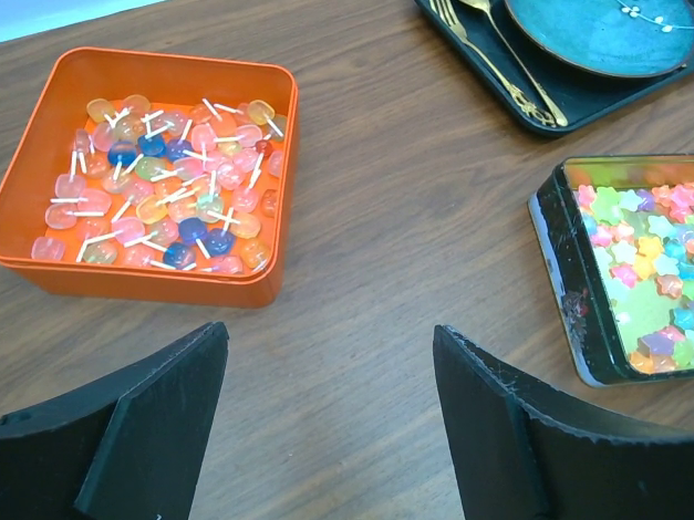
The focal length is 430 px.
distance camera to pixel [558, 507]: 6.3 centimetres
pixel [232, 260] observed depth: 32.9 centimetres
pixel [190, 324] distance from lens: 31.5 centimetres
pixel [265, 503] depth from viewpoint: 27.3 centimetres
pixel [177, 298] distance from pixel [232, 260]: 4.8 centimetres
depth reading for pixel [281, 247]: 31.5 centimetres
